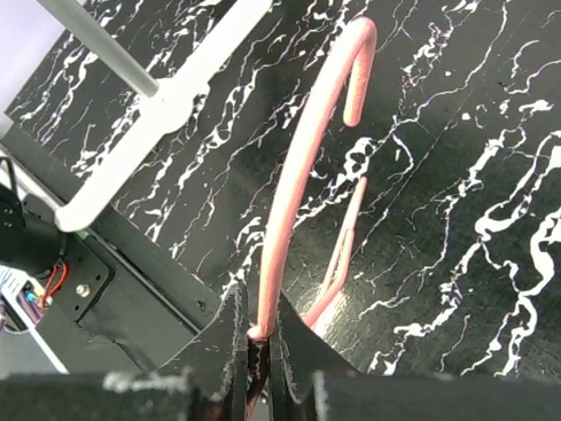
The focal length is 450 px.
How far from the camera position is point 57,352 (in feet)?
1.527

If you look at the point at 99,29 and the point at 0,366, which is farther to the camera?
the point at 0,366

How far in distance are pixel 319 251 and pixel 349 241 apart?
28 mm

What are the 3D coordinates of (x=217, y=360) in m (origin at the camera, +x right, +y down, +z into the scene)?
(-0.012, 0.029, 0.086)

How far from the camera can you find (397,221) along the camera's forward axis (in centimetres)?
38.4

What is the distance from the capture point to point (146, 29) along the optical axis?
0.610 meters

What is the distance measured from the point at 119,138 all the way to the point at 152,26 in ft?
0.548

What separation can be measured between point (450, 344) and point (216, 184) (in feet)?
0.886

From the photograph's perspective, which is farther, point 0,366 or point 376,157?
point 0,366

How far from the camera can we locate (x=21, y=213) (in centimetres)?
45.1

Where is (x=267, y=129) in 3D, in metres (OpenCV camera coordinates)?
(-0.013, -0.084, 0.471)

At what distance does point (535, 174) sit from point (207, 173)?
0.996 feet

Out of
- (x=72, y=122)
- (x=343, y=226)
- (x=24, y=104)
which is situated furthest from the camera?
(x=24, y=104)

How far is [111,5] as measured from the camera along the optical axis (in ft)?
2.174

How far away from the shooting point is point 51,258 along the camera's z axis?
19.37 inches

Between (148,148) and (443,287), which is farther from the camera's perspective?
(148,148)

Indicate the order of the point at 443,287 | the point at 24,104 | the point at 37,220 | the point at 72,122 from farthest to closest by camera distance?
the point at 24,104, the point at 72,122, the point at 37,220, the point at 443,287

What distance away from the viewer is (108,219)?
51.4 cm

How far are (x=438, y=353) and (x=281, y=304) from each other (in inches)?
9.98

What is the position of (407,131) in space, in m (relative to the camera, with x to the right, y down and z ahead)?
(0.114, -0.070, 0.411)

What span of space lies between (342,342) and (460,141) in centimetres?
19.7

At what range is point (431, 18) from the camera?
0.445 metres

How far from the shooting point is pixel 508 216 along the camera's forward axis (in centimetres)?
35.2
